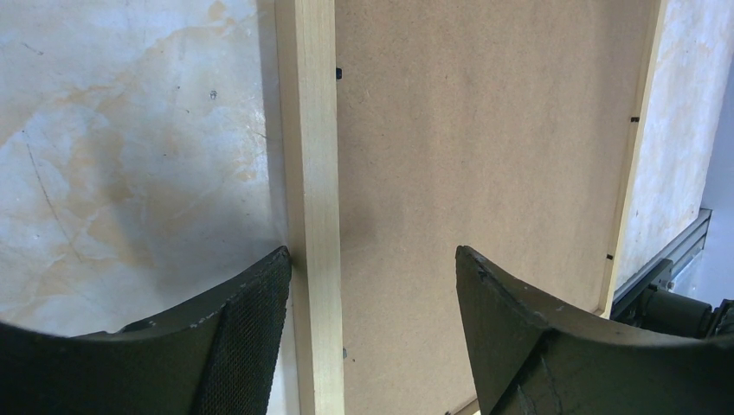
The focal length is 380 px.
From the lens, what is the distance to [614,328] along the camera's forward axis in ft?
0.23

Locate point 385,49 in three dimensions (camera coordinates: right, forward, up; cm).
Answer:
(0.5, 15.4, 6.5)

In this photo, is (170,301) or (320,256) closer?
(170,301)

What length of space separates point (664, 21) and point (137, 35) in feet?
1.34

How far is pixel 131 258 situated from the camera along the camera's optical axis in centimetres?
11.8

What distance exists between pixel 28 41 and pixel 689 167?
2.171ft

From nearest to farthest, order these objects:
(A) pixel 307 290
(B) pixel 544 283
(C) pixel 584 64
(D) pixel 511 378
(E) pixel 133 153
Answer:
(D) pixel 511 378 → (E) pixel 133 153 → (A) pixel 307 290 → (C) pixel 584 64 → (B) pixel 544 283

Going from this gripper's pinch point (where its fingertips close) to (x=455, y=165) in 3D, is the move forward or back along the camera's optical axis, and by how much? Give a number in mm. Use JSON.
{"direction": "forward", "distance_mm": 47}

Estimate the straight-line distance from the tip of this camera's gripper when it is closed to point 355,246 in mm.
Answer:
19

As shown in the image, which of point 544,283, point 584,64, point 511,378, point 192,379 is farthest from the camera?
point 544,283

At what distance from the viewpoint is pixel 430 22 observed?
165 mm

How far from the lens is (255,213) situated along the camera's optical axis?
140 millimetres

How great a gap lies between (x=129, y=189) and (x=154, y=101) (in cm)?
2.8

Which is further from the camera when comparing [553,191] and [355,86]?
[553,191]

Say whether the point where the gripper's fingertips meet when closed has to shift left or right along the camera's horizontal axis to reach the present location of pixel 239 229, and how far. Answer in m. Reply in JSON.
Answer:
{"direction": "left", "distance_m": 0.049}

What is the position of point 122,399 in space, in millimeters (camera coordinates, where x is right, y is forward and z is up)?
(-37, 54, -28)

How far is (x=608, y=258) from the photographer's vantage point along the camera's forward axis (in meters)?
0.36

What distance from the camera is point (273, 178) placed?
0.14m

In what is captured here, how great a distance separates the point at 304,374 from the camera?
0.16 metres

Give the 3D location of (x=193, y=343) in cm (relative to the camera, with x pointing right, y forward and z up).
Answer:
(-3.3, 6.8, -2.5)

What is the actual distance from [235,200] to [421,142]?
0.09m

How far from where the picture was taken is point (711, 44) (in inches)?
17.75

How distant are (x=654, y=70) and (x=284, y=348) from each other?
38.3 cm

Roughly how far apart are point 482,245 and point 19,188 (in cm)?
20.7

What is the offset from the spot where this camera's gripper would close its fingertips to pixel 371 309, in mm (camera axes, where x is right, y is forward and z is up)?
(-1, 31, -30)

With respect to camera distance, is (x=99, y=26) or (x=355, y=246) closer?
(x=99, y=26)

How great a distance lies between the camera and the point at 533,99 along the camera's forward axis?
0.746ft
